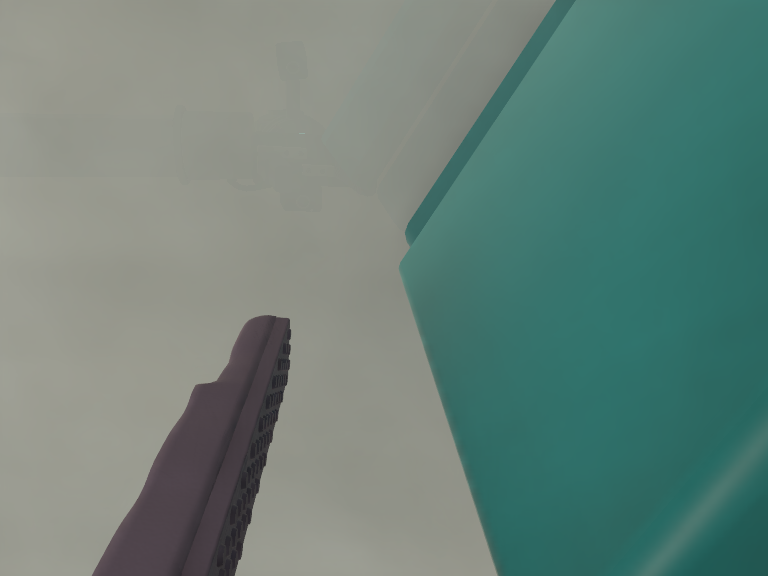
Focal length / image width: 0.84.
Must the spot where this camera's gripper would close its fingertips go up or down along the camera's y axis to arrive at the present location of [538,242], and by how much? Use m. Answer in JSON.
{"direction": "up", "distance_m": 0.025}

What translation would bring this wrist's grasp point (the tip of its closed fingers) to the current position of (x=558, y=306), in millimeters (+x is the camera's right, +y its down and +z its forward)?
(27, -14, -74)

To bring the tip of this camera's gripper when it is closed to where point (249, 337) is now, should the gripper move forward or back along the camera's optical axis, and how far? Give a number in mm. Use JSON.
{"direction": "back", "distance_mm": 18}

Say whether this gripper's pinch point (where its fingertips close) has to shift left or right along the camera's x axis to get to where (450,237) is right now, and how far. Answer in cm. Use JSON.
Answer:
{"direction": "right", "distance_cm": 1.9}

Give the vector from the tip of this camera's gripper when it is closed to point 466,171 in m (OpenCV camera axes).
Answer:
(0.026, -0.052, 0.026)

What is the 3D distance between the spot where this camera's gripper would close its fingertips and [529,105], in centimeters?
7.6

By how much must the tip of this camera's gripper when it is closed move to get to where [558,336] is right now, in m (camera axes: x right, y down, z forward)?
(0.025, -0.010, -0.079)

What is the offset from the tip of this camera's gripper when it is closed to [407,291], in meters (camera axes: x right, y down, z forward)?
(0.008, -0.016, 0.012)

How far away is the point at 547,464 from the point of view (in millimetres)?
74

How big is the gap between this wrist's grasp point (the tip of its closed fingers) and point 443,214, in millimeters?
48

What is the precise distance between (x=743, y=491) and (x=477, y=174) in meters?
0.135

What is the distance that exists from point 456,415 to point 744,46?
2.63 inches

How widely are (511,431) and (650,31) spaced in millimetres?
82

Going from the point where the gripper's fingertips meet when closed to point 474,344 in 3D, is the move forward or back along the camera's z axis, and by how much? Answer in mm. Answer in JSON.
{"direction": "back", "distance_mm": 54}

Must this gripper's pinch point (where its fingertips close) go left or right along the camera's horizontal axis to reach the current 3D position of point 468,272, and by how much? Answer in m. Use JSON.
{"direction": "right", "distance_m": 0.020}

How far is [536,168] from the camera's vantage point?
0.136 meters

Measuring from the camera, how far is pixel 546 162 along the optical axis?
13.3cm

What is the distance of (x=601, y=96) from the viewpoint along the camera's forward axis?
0.410 feet

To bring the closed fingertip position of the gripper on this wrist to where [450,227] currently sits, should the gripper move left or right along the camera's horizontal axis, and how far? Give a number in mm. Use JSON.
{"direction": "right", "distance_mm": 19}

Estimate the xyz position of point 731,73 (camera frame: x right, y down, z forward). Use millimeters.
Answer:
(46, -28, 86)
